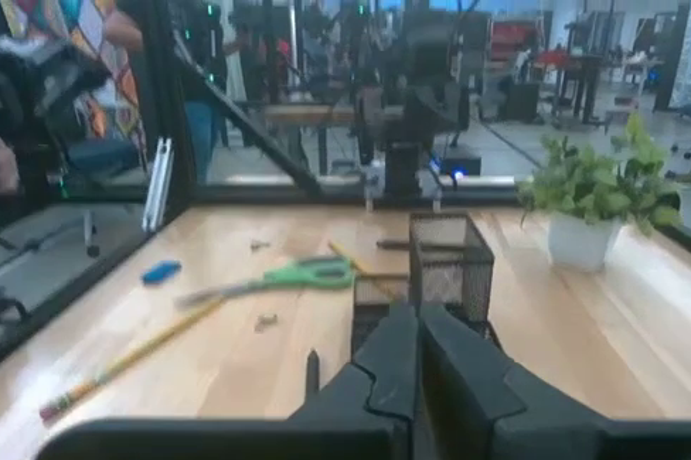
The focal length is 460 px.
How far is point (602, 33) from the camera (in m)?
4.096
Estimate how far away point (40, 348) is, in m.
0.387
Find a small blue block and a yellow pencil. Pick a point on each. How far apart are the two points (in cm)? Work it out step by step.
Small blue block: at (169, 268), depth ≈ 52.4 cm
Yellow pencil: at (61, 404), depth ≈ 32.4 cm
Offset across the image ≈ 9.2 cm
Depth offset = 52.4 - 32.4 = 20.0 cm
Straight-line distance = √(offset across the image² + depth offset²) = √(9.2² + 20.0²) = 22.0 cm
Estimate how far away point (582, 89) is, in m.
4.286
